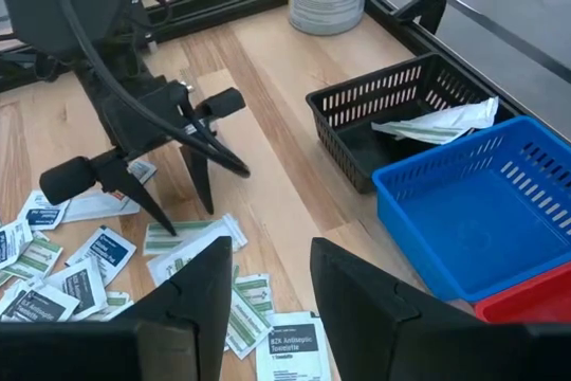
<question>Swinging the camera to the right, is the blue bin at x=477, y=197 lost from view later or earlier than the middle of the current shot?</question>
<answer>Later.</answer>
<question>If only the left half of the picture were kept, would the green-and-white packet at x=35, y=262 be cropped out?</question>
<answer>No.</answer>
